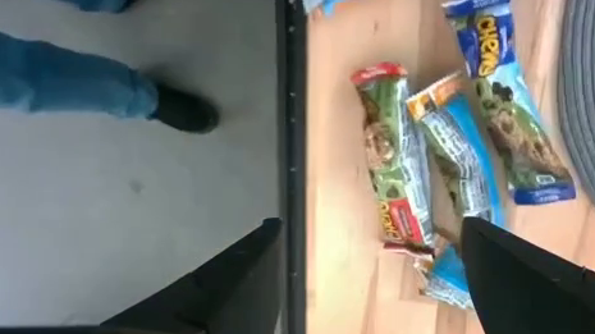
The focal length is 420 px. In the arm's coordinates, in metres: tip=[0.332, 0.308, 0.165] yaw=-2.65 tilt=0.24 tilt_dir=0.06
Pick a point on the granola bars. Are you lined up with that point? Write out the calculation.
Granola bars: pixel (448, 160)
Spot straight below the gripper: (416, 133)
Gap right in the image ≈ 0.021 m
Gap up in the image ≈ -0.017 m
Image right, in the arm's axes = (cos(yaw), sin(yaw)) = (cos(-2.65), sin(-2.65)) = (-0.882, -0.472)
Image up, in the arm's axes = (-sin(yaw), cos(yaw)) = (0.472, -0.882)
Move = gap right * image right + gap up * image up = 0.021 * (-0.882, -0.472) + (-0.017) * (0.472, -0.882) = (-0.027, 0.005) m
New position = tip + move = (0.332, 0.308) + (-0.027, 0.005) = (0.305, 0.313) m
Distance to move = sqrt((-0.027)^2 + 0.005^2) = 0.027 m
Lined up (within 0.02 m)? 0.027 >= 0.02, so no
